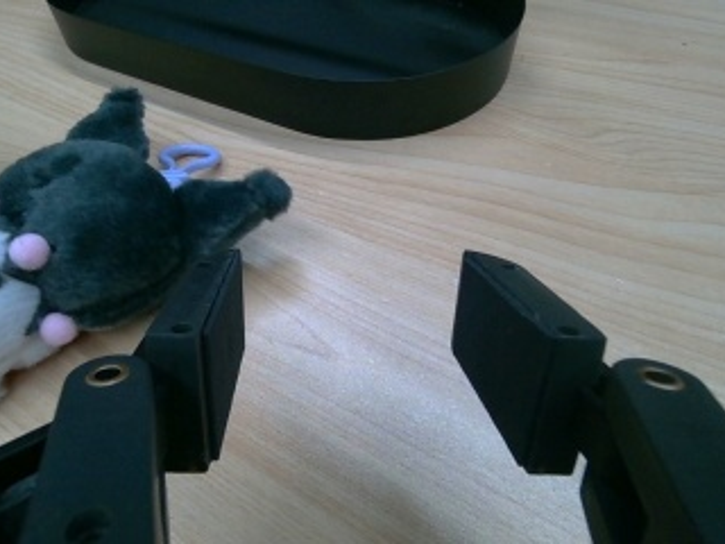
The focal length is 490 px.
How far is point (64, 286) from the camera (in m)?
0.148
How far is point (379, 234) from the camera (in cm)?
19.1
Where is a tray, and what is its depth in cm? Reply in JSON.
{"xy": [411, 82], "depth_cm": 20.5}
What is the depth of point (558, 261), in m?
0.176
